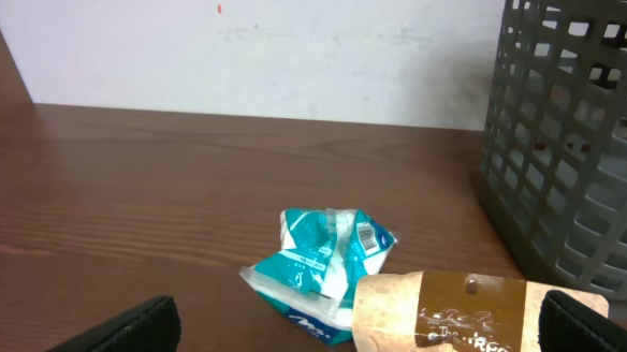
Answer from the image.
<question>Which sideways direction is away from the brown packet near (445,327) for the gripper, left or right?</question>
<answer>left</answer>
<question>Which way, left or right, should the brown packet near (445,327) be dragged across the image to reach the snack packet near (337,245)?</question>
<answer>left</answer>
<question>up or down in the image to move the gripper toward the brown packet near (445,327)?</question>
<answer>down</answer>
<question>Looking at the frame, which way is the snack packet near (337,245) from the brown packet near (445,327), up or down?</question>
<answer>up</answer>
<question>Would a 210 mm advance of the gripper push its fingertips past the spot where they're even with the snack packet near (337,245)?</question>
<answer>yes</answer>
